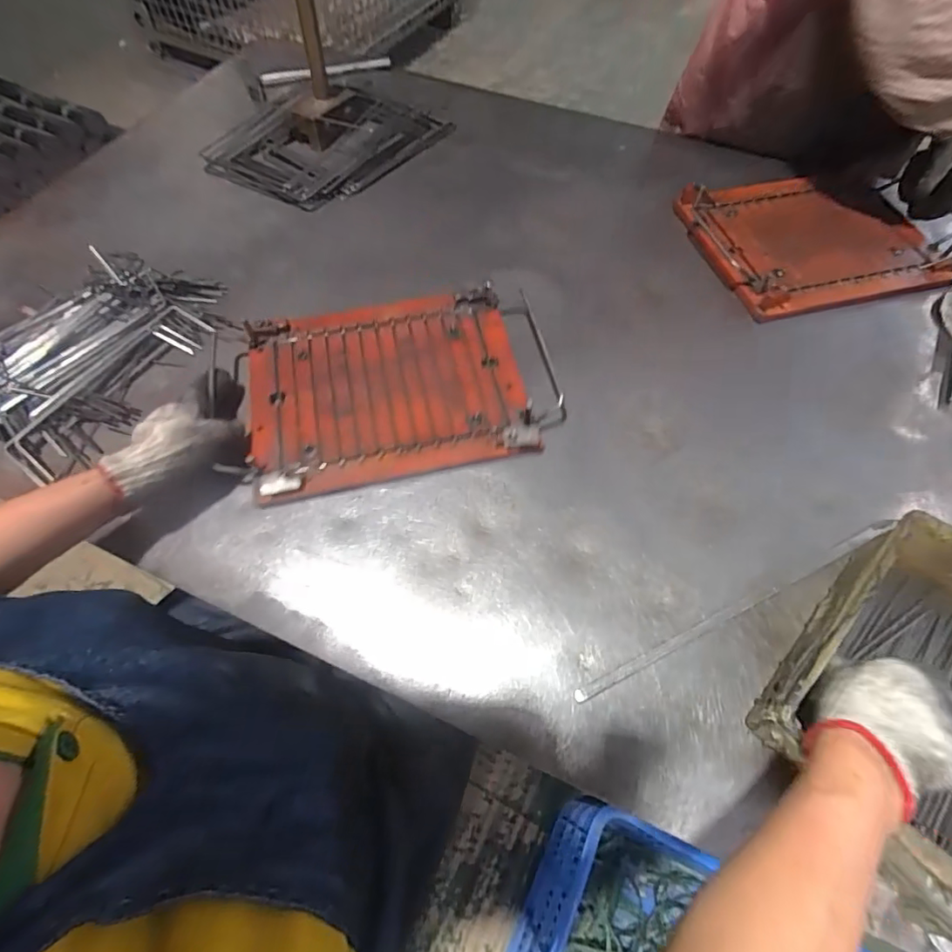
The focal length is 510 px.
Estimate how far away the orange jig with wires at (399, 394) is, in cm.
59.0
